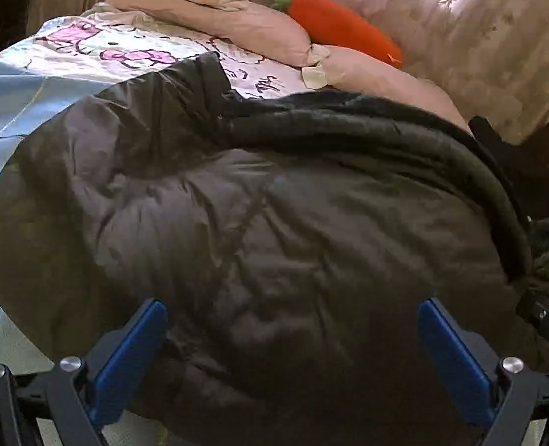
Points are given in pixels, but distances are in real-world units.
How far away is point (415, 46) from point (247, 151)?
119.7 cm

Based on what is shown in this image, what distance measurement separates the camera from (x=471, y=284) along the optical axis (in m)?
0.151

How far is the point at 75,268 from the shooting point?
131mm

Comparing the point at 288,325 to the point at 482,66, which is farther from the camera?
the point at 482,66

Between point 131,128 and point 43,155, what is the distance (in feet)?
0.214

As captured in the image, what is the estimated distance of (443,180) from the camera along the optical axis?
0.179 m

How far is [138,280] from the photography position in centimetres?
13.6

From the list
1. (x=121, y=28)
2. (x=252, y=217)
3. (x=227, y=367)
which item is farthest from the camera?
(x=121, y=28)

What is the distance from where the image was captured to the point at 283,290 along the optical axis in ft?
0.484

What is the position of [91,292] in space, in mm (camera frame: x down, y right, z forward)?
(34, -90, 129)

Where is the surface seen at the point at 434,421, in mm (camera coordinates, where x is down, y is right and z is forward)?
(127, 99, 144)

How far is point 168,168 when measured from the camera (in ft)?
0.643

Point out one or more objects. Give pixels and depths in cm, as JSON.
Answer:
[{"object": "dark olive padded jacket", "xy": [270, 235], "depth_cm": 16.4}]

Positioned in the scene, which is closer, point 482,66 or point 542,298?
point 542,298

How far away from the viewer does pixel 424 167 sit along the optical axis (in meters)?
0.181

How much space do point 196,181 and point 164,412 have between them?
0.447 feet

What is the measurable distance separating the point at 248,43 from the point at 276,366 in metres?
0.845

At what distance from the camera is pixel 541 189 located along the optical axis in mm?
746
